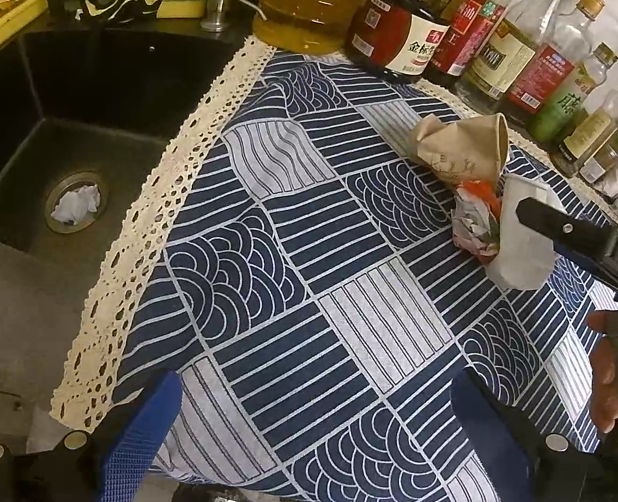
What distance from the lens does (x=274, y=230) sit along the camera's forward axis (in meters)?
0.22

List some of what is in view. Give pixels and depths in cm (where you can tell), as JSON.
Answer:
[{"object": "brown cup", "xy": [464, 143], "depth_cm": 24.1}, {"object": "dark sink", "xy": [17, 143]}, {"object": "white cup", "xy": [519, 252], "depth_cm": 20.6}, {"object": "red-and-white crumpled wrapper", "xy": [474, 221], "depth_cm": 23.3}]

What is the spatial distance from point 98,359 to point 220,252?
99 millimetres

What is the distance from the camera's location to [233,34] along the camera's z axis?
13.19 inches

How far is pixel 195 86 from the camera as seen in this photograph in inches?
14.91

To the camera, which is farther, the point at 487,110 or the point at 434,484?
the point at 487,110

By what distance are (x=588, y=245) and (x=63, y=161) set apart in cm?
61.5

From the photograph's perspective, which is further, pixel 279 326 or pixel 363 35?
pixel 363 35

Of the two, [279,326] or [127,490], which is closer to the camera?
[127,490]

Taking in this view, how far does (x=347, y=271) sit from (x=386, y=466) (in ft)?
0.42

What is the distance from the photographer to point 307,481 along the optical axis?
15.3 cm

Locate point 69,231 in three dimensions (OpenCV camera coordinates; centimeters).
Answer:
(-32.4, -3.3, 37.3)

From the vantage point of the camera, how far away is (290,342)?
0.622 ft

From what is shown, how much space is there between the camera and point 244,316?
7.45 inches

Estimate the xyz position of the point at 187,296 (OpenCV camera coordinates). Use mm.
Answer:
(-71, 26, 185)

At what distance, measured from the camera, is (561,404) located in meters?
0.21

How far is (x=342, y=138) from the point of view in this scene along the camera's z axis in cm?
28.3

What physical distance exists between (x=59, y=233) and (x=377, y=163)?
1.345 feet
